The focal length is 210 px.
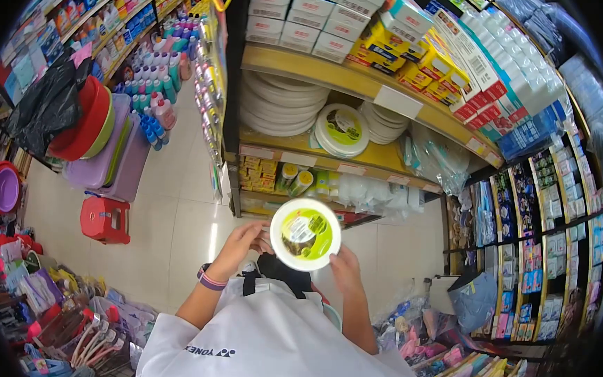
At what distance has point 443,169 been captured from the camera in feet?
1.57

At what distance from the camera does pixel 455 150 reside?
526 millimetres

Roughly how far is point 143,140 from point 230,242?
1435mm

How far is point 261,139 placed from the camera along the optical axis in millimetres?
521

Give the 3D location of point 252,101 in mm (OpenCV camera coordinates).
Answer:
(-105, -190, 429)

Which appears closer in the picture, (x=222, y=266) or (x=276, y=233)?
(x=222, y=266)

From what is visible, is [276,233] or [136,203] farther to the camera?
[136,203]

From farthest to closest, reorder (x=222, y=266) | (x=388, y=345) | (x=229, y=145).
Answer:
(x=388, y=345)
(x=229, y=145)
(x=222, y=266)

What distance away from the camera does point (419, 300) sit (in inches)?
61.30

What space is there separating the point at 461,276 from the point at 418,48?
1.68 m

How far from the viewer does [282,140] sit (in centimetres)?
53.0

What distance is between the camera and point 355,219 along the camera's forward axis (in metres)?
1.34

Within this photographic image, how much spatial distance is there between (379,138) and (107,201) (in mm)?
1572

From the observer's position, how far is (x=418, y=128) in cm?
51.8

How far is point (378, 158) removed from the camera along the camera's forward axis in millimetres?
628

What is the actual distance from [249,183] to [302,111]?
46.5 centimetres

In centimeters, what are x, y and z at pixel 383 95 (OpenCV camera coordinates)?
(13.7, -15.5, 31.4)

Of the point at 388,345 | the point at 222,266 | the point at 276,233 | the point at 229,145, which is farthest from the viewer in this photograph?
the point at 388,345

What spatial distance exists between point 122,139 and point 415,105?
1459 mm

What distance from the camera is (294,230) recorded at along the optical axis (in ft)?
1.41

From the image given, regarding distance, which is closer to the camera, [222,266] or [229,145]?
[222,266]

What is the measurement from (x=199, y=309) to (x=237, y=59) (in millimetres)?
441

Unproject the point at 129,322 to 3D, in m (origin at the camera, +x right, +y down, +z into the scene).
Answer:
(-1.054, 0.814, 0.792)
